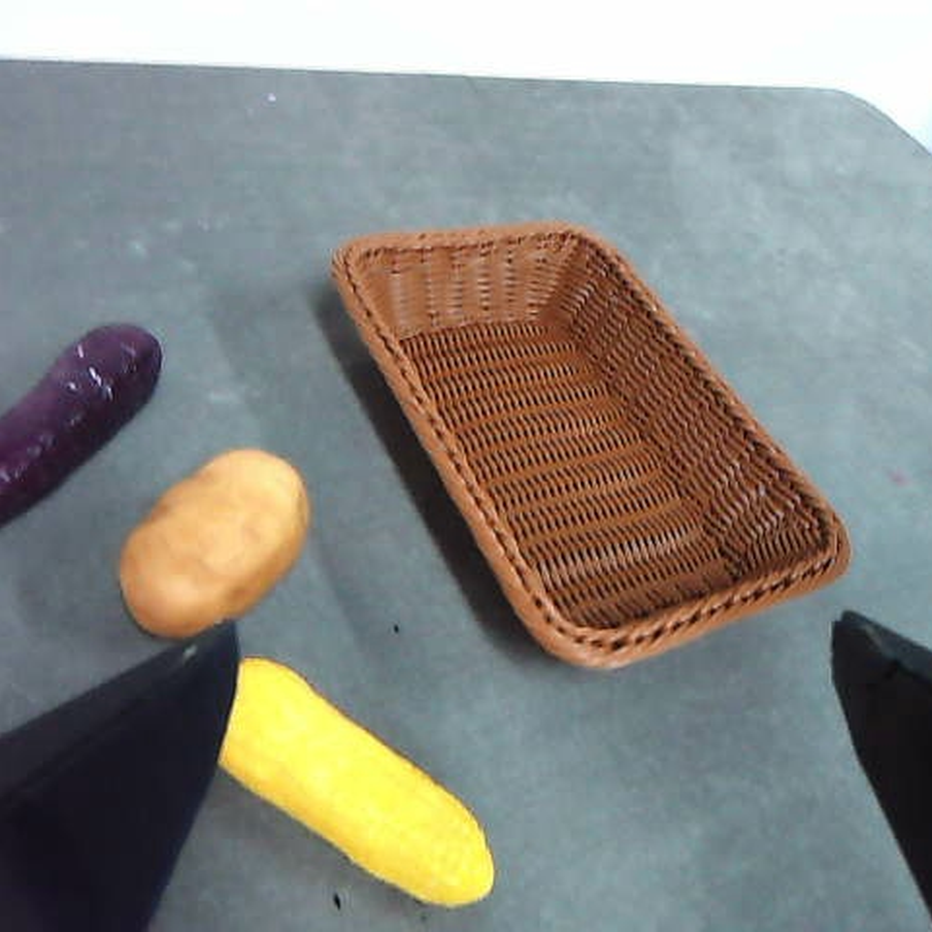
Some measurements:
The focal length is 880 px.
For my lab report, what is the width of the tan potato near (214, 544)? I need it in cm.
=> ~6.0 cm
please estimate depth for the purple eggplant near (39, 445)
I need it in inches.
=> ~15.8 in
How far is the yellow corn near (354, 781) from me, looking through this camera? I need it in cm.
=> ~33.1 cm
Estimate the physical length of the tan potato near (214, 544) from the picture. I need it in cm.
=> ~9.1 cm
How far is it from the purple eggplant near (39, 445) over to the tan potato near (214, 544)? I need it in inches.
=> ~4.3 in
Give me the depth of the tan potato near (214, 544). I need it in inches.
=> ~14.3 in
